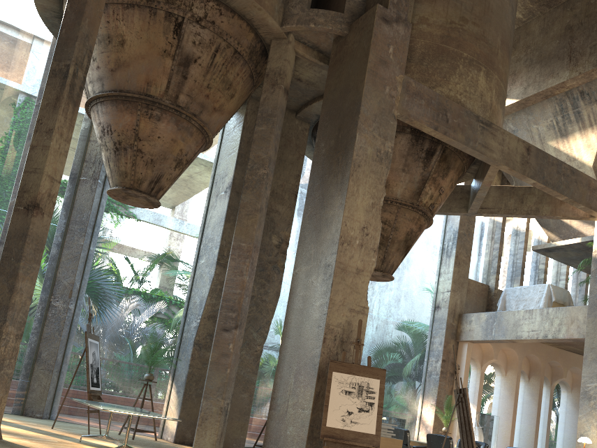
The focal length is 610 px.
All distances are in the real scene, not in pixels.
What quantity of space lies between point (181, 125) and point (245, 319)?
10.1ft

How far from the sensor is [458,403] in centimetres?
802

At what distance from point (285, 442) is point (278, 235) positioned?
4728 millimetres

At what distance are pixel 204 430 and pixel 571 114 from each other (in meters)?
11.9

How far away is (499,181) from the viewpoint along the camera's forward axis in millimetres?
17489

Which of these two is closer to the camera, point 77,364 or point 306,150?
point 306,150

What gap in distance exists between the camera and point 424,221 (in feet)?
38.4

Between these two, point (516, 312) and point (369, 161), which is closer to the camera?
point (369, 161)

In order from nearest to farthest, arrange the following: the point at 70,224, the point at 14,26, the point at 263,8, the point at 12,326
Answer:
the point at 12,326
the point at 263,8
the point at 70,224
the point at 14,26

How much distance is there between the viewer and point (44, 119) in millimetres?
7775

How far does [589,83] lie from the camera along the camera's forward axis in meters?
14.6

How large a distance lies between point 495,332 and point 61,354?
9.72m

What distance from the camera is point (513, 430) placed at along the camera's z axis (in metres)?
15.6

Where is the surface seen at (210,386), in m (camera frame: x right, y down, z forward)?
(-1.21, 2.23, 8.25)

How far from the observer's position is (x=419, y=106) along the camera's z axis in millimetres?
10172

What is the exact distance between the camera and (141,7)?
9.00 m

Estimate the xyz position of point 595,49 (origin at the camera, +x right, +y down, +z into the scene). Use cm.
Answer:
(665, -387, 1426)

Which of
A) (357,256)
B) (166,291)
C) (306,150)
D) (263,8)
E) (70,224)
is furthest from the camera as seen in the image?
(166,291)

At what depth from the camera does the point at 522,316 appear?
14.0m

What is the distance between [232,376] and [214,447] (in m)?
1.00

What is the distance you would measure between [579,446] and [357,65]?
27.1ft

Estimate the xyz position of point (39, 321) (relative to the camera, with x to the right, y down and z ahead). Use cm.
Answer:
(-1530, 577, 3609)

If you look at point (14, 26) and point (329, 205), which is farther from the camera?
point (14, 26)
